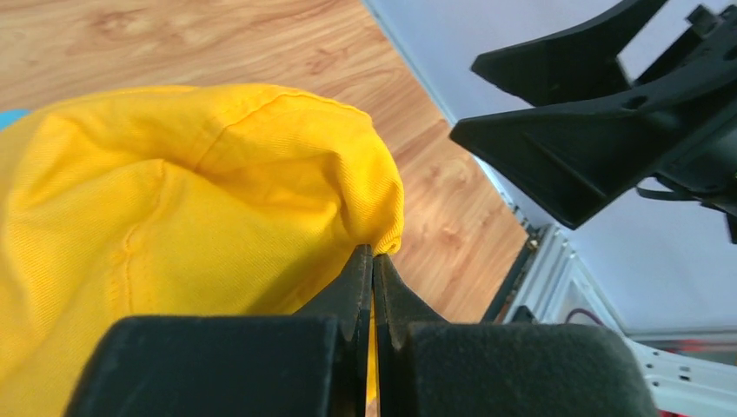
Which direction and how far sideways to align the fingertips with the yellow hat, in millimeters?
65 mm to the left
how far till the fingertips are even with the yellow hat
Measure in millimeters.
8 mm
